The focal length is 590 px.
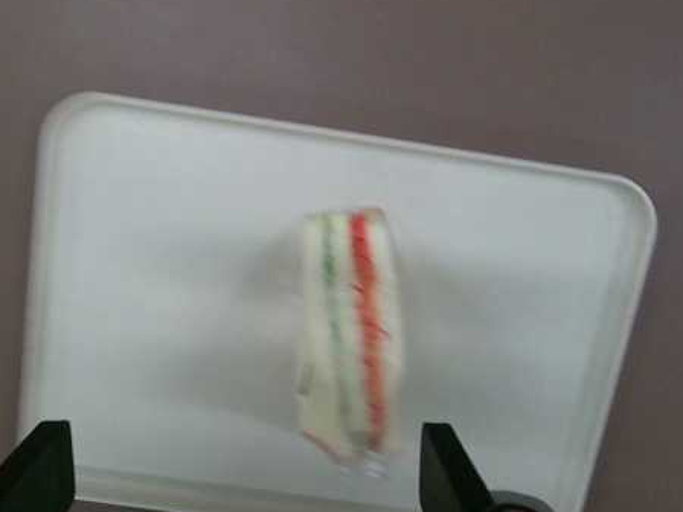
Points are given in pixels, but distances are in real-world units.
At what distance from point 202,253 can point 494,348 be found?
7.81 inches

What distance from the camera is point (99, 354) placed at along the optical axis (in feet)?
1.225

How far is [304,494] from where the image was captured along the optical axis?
15.99 inches

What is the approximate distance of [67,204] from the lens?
0.352m

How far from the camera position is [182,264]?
0.366 metres

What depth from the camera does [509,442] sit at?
0.409 m

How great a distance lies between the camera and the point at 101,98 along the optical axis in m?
0.341

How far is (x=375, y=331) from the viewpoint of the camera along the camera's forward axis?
0.382 m

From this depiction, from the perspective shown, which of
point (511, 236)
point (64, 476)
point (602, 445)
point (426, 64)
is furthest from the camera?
point (602, 445)

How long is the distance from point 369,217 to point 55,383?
0.231 metres

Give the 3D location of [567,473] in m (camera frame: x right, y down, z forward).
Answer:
(0.153, 0.148, 0.417)

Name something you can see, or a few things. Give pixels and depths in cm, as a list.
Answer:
- tray (154, 264): 36.5 cm

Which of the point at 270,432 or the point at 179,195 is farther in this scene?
the point at 270,432

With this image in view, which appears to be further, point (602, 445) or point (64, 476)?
point (602, 445)

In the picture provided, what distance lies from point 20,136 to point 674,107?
0.400 metres

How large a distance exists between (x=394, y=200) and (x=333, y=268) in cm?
5.7

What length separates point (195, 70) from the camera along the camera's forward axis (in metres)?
0.345

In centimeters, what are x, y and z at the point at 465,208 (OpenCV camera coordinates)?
(7.7, -3.0, 37.5)
